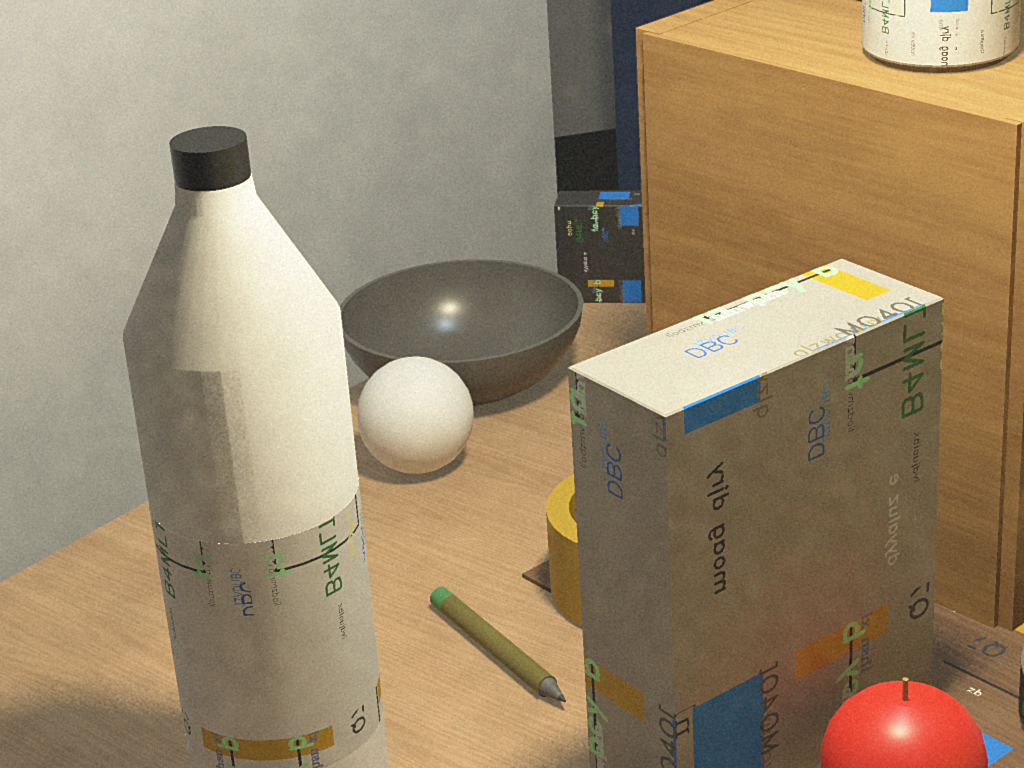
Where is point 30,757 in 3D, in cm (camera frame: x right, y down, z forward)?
(-22.6, 17.5, 99.6)

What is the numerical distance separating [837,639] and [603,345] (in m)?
0.461

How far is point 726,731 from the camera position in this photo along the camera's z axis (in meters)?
0.900

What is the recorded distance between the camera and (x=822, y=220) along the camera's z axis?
3.372 ft

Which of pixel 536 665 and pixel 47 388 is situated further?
pixel 47 388

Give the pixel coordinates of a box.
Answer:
(757,520)

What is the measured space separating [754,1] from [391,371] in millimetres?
287

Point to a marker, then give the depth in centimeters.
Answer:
(496,644), 103.9 centimeters

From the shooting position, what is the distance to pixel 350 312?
4.341ft

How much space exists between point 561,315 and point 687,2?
4.625 ft

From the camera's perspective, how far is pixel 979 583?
3.395 feet

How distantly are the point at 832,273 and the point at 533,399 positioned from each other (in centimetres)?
39.7

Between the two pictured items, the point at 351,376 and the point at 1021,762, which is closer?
the point at 1021,762

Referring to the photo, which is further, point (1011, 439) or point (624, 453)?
point (1011, 439)

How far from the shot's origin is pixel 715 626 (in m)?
0.873

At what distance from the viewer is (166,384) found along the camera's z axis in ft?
2.719

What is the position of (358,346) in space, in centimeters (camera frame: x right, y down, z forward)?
(-9.1, -2.2, 126.1)

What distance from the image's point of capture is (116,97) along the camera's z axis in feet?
4.240

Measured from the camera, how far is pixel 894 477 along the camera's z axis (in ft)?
2.999
